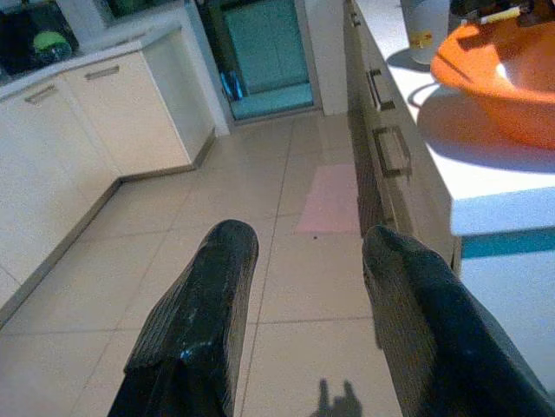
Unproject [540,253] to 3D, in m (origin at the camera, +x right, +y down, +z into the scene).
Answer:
(0.190, 0.032, 0.255)

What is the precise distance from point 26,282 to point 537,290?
5.468ft

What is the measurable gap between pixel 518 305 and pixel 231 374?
31.6 centimetres

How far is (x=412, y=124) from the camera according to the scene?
32.8 cm

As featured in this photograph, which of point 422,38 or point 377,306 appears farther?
point 422,38

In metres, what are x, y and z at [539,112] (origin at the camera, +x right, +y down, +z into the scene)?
(0.145, -0.054, 0.195)

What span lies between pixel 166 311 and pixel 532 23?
0.326 metres

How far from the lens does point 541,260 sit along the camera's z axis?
0.853 feet

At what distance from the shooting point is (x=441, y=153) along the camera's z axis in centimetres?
26.6

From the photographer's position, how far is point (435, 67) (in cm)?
26.4

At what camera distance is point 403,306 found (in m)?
0.073

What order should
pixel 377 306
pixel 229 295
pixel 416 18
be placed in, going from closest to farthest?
pixel 229 295
pixel 377 306
pixel 416 18

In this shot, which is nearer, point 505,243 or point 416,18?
point 505,243

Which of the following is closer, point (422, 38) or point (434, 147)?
point (434, 147)

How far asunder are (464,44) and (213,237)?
0.954ft

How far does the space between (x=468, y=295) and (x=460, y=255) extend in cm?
23.1

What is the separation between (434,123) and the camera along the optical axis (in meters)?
0.301

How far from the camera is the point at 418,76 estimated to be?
1.308 ft

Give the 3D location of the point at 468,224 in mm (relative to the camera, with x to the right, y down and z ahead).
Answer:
(124, 10, 231)

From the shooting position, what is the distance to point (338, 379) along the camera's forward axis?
34.65 inches

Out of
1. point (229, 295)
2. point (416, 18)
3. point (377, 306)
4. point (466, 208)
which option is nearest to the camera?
point (229, 295)

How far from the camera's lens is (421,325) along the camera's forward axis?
0.066 m

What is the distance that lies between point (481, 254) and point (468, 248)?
12mm
